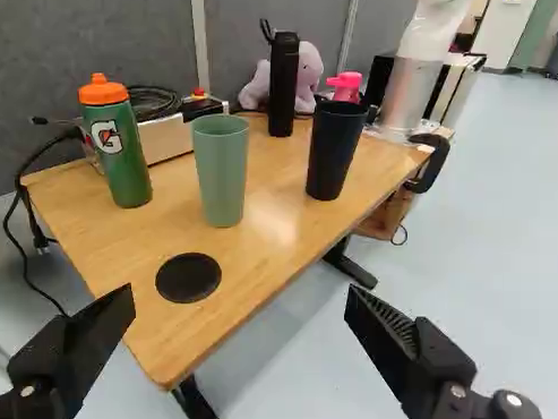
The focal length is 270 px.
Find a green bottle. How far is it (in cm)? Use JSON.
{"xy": [120, 150], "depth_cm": 43.8}
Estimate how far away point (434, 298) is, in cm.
117.8
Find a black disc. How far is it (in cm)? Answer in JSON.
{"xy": [189, 278], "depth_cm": 37.8}
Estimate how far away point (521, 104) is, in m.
3.616
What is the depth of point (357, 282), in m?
1.230
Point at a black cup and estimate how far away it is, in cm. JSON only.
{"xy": [333, 150], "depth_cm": 46.5}
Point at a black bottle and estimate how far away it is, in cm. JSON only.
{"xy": [284, 84], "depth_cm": 70.0}
